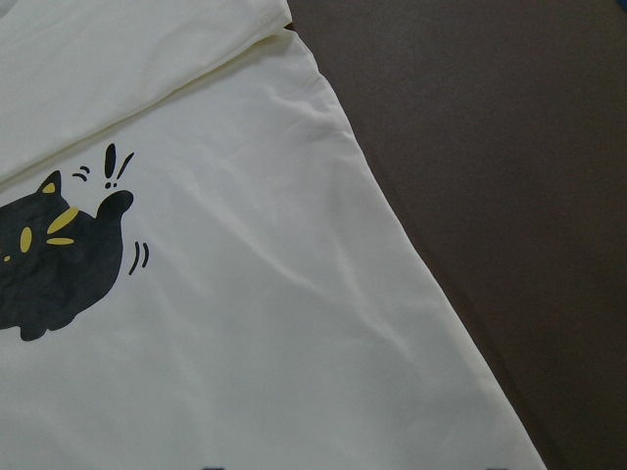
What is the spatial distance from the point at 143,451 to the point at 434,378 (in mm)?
162

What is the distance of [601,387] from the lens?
7.62 inches

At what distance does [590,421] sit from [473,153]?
0.449 ft

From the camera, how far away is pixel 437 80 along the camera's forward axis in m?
0.262

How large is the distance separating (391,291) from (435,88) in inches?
4.75

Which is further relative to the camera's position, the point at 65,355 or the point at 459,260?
the point at 65,355

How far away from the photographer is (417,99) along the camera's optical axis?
0.262 m

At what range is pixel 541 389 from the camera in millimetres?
200

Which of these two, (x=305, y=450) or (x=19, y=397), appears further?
(x=19, y=397)

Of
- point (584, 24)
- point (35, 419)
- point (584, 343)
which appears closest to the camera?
point (584, 343)

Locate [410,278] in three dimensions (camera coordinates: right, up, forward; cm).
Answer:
(4.9, -2.3, 23.1)

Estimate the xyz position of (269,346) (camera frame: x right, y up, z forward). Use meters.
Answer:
(-0.024, -0.061, 0.244)

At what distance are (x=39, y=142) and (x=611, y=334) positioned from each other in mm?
388

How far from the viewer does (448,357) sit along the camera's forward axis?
8.40 inches

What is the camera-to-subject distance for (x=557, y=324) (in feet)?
0.675

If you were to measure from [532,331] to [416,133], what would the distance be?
0.394ft

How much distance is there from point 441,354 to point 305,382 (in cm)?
7.0

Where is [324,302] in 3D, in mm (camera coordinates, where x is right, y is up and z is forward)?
(5, -37, 242)

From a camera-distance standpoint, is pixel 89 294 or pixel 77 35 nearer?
pixel 89 294

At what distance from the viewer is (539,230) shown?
0.723 feet

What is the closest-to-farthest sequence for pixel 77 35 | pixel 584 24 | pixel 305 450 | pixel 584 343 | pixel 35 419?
pixel 584 343
pixel 305 450
pixel 584 24
pixel 35 419
pixel 77 35

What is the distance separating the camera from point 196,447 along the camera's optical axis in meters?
0.239

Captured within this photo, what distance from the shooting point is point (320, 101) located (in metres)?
0.282
